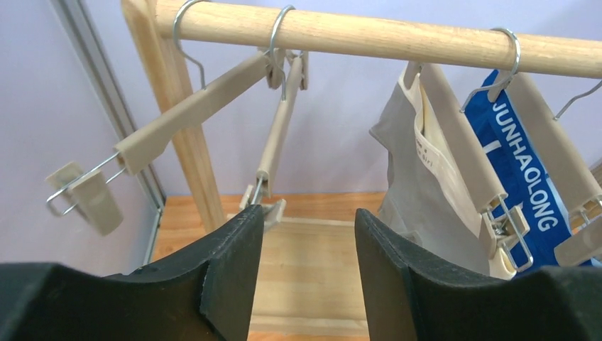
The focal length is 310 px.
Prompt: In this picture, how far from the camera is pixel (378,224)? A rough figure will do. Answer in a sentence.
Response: The distance between the lens and pixel (378,224) is 11 cm.

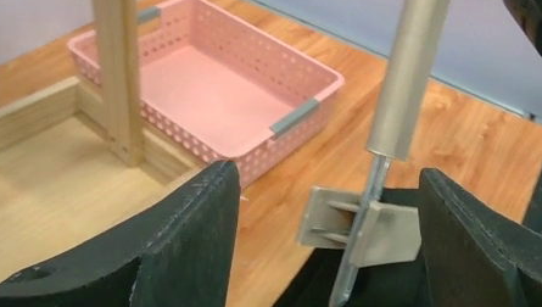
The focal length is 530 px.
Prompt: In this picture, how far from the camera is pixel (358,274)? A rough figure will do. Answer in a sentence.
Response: The distance between the lens and pixel (358,274) is 18 cm.

